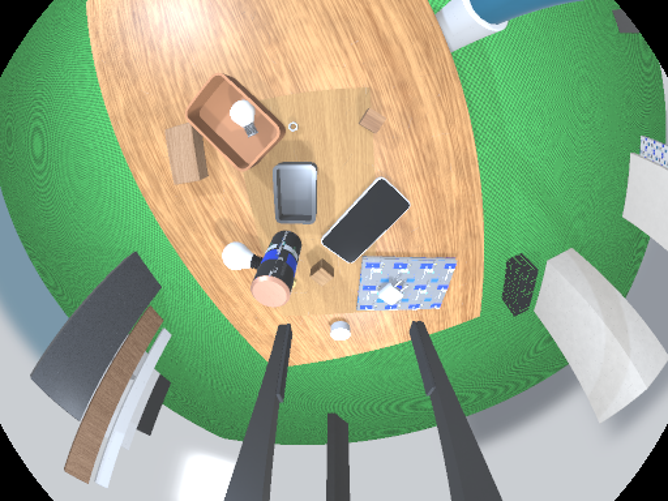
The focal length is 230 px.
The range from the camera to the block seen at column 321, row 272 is 39.6 cm.
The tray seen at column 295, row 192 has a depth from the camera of 35.1 cm.
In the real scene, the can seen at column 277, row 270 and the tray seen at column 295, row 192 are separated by 13.2 cm, point to point.
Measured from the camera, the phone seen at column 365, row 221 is 37.1 cm away.
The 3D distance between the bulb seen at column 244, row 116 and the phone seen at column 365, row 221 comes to 24.1 cm.
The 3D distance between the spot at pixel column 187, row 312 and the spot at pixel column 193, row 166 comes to 159.9 cm.
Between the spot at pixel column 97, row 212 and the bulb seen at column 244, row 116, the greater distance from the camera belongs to the spot at pixel column 97, row 212.
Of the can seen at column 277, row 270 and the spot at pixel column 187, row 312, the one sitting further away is the spot at pixel column 187, row 312.
